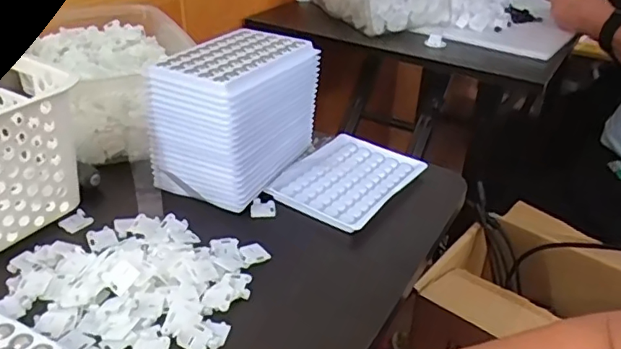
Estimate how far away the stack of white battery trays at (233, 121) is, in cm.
47.8
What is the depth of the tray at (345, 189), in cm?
49.4
